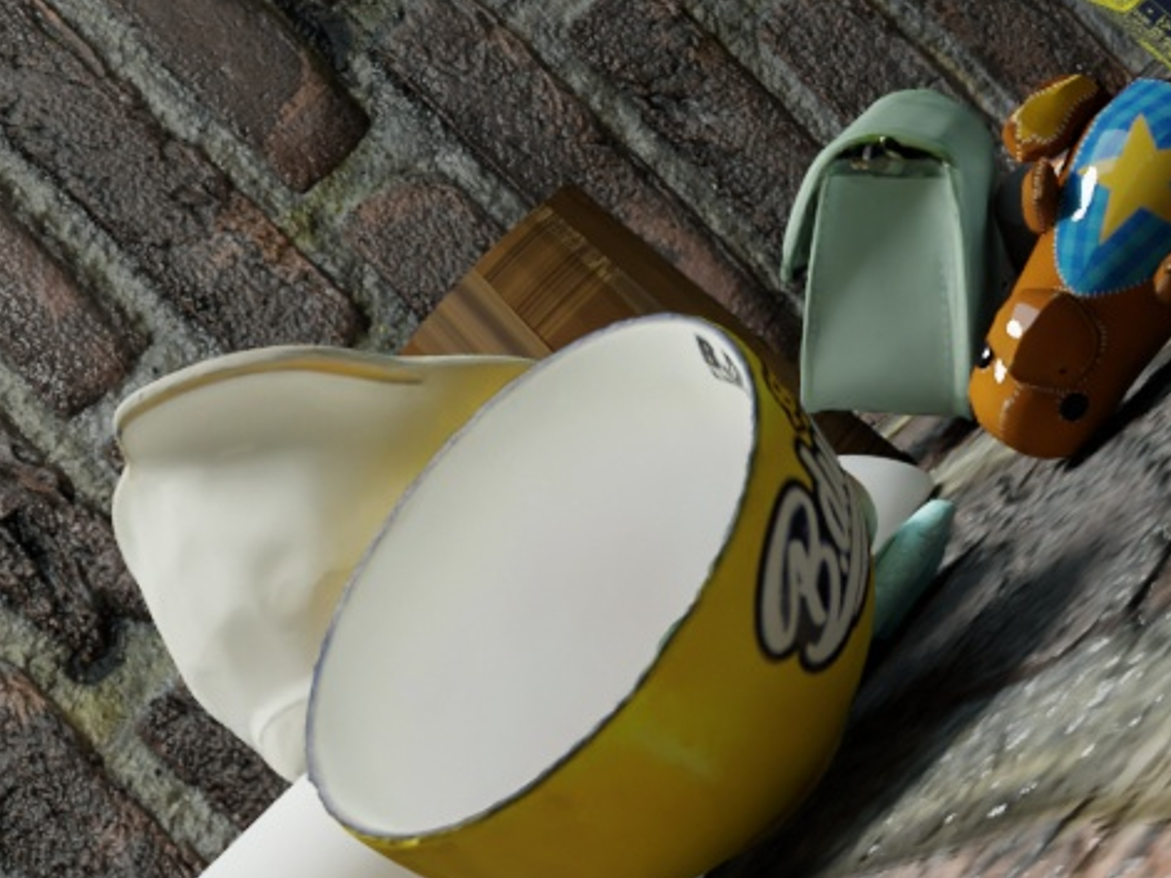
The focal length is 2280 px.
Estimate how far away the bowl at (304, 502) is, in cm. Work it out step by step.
Edges: (524, 356), (283, 780)
Physical size: about 12.0 cm
Apparent size = sqrt((524 - 283)^2 + (780 - 356)^2) = 488 px
Depth = focal length * physical size / apparent size = 2280 * 12.0 / 488 = 56.1 cm
